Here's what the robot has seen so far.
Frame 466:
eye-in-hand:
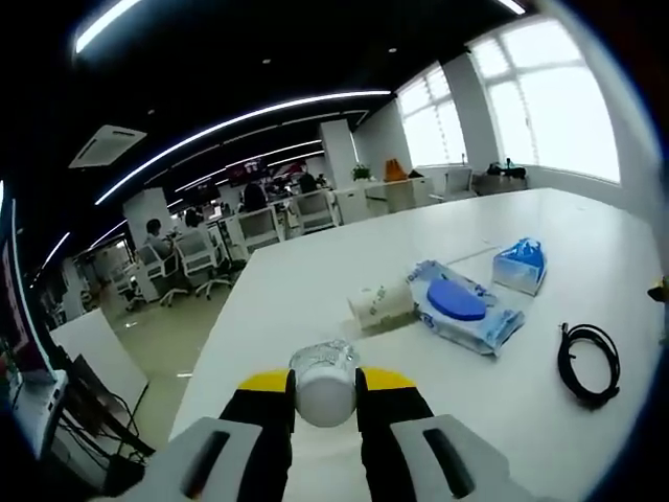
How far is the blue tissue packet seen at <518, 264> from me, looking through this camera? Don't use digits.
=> two hundred eighty-six millimetres
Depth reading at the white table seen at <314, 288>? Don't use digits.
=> five hundred three millimetres
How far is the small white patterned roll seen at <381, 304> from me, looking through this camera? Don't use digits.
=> three hundred six millimetres
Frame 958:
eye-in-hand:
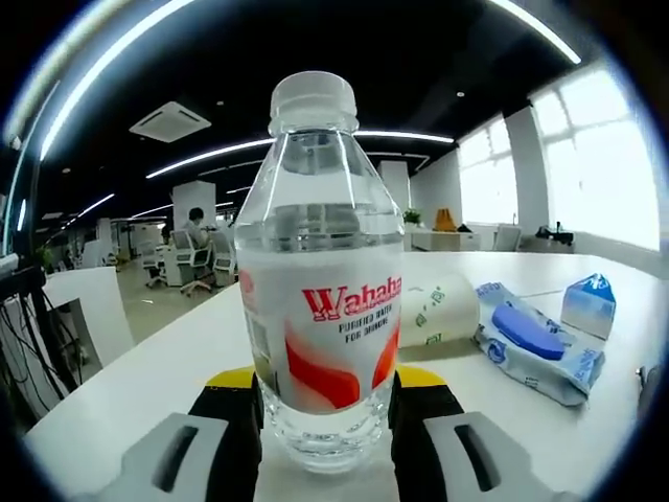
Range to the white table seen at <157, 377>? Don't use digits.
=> one hundred forty-one millimetres
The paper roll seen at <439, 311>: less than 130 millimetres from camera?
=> no
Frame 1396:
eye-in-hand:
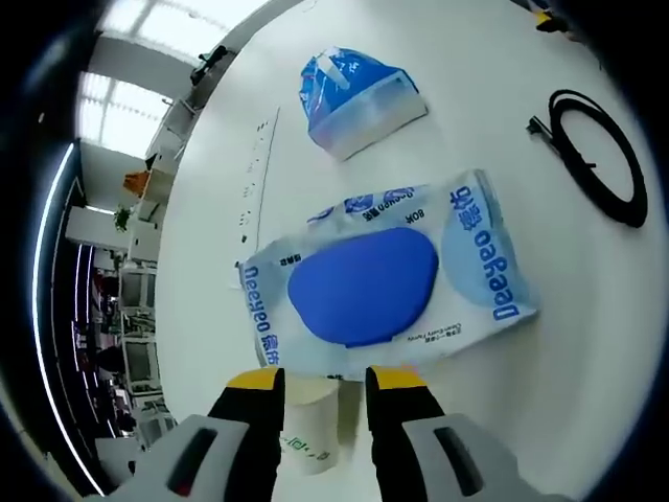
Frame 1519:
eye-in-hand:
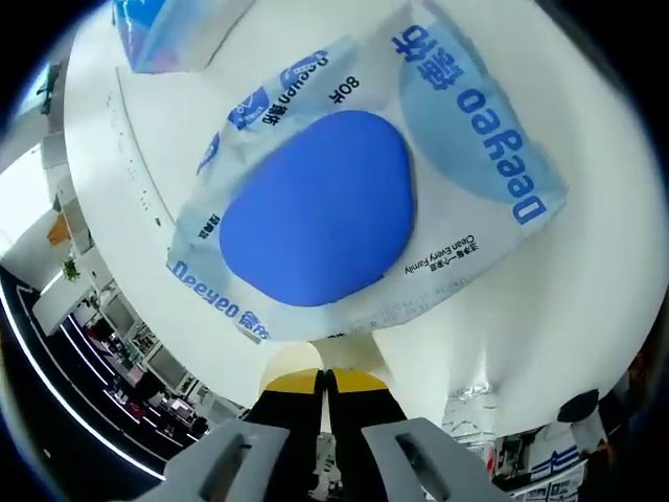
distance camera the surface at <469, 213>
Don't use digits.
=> seventy-four millimetres
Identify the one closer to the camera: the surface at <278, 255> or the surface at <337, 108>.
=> the surface at <337, 108>
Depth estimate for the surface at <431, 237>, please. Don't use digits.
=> eighty-six millimetres
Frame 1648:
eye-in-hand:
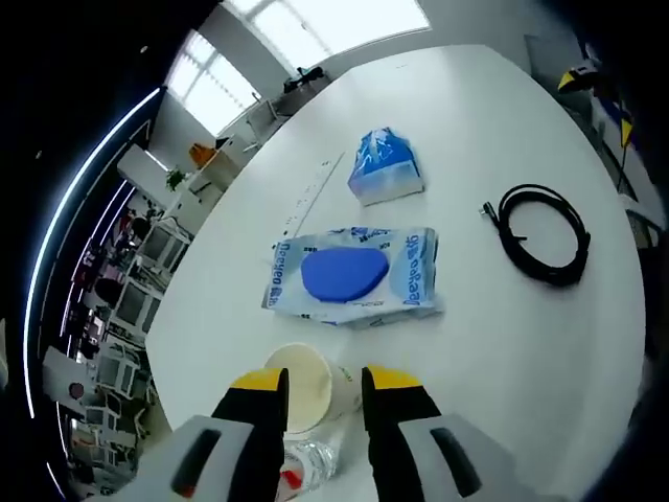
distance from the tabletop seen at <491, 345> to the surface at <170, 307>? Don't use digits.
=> seven hundred eighty-seven millimetres
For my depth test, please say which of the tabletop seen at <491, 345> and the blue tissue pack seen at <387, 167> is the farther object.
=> the blue tissue pack
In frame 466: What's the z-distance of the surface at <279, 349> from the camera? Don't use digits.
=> three hundred twenty-eight millimetres
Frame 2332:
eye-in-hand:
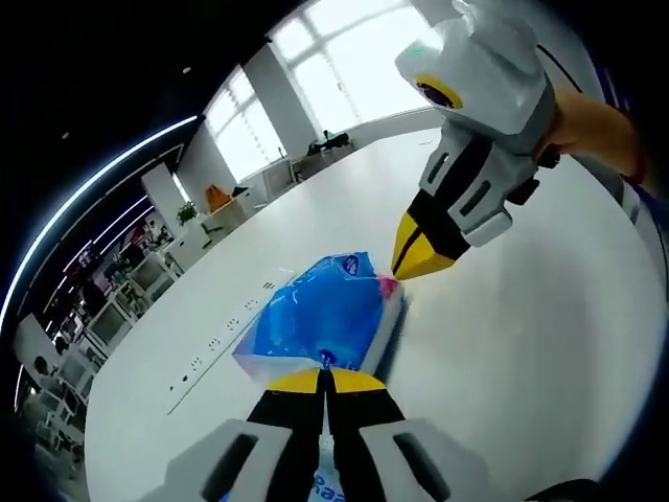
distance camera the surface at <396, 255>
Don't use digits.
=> one hundred seventy-four millimetres
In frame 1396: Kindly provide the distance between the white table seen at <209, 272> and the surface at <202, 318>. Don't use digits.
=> eighty-two millimetres
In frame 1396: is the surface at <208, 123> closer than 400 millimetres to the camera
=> no
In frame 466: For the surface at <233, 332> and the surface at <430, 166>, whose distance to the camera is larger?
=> the surface at <430, 166>
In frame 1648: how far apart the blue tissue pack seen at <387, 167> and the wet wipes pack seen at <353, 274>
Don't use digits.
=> one hundred fifty-six millimetres
